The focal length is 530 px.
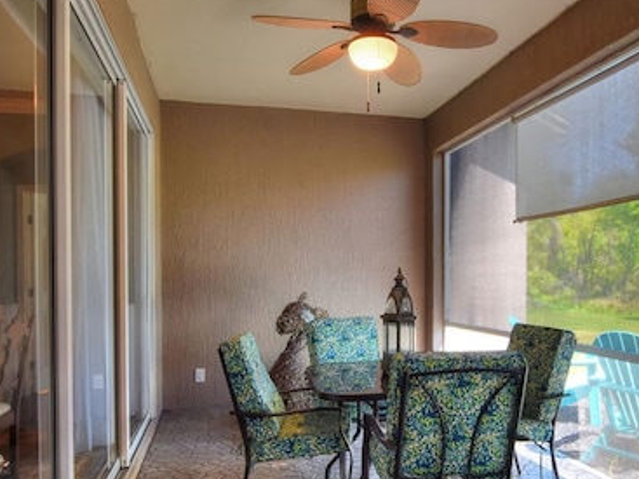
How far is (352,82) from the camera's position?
448 centimetres

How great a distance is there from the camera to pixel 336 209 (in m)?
5.21

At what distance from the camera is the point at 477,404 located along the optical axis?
187 cm

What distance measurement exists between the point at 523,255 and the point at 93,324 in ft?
9.90

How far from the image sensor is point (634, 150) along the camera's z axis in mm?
2779

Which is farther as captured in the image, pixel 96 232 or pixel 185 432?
pixel 185 432

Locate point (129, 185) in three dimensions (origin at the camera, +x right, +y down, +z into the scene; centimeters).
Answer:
(-122, -33, 367)

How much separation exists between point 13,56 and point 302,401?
2570 mm

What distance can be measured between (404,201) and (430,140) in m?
0.65

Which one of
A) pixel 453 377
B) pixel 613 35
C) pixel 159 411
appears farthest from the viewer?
pixel 159 411

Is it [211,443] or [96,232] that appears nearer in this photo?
[96,232]

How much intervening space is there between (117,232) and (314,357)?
4.57 feet

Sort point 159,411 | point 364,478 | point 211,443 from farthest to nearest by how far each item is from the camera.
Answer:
point 159,411 → point 211,443 → point 364,478

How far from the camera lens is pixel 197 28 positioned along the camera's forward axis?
12.0ft

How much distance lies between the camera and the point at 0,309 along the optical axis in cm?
172

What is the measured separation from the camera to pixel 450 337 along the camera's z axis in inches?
197

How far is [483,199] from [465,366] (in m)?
2.99

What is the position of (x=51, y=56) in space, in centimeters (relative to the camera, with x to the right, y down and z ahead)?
(-94, -64, 208)

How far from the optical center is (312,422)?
8.53 feet

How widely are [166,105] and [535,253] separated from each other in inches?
137

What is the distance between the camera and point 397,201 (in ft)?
17.5

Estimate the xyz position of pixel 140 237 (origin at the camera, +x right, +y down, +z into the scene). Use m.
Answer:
(-1.26, 0.01, 3.98)

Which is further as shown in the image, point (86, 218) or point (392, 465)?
point (86, 218)
